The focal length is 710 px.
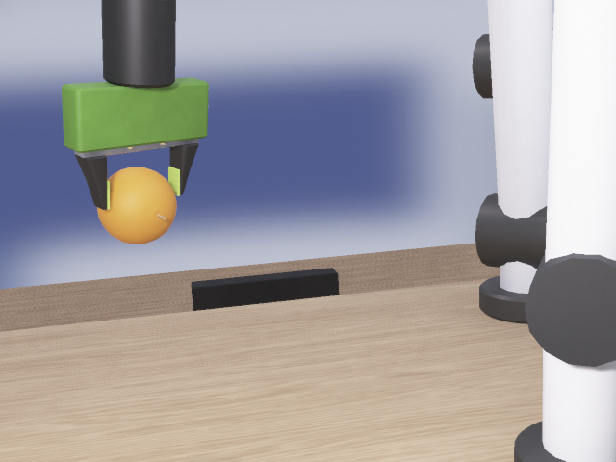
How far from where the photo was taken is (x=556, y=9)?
489 millimetres

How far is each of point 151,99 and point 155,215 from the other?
0.10 meters

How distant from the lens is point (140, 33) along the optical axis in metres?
0.60

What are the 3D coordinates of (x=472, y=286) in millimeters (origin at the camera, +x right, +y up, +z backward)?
(262, -88, -1128)

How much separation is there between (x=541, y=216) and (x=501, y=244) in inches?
2.58

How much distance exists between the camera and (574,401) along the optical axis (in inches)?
20.47

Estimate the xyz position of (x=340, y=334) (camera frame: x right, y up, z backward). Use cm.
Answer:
(4.3, -13.8, -94.4)

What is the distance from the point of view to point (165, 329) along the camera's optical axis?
100.8 centimetres

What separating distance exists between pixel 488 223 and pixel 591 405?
1.534 feet

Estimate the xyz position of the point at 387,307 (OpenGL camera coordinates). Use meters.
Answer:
(0.117, -0.113, -1.046)

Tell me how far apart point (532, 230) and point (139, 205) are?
52.4 cm

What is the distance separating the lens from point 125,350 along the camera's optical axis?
93.3 centimetres

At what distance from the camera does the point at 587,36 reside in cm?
46.8

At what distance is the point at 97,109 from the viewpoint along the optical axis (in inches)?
23.71

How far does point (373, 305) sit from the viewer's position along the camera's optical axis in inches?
41.71

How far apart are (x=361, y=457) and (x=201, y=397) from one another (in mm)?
221

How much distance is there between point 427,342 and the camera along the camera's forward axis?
0.90 metres
